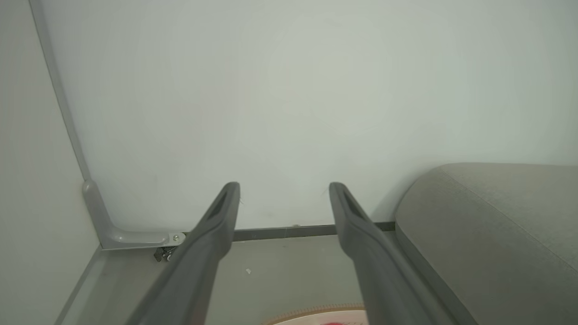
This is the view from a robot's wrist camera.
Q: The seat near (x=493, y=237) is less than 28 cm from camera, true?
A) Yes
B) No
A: B)
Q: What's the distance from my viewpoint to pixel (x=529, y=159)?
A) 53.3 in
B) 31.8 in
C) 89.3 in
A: B)
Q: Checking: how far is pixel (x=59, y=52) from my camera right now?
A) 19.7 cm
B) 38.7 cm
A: B)
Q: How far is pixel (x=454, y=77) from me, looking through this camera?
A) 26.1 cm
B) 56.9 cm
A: B)
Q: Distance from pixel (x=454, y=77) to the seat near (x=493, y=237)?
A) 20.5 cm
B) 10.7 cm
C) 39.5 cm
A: C)
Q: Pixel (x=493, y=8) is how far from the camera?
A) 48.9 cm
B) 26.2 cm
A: A)
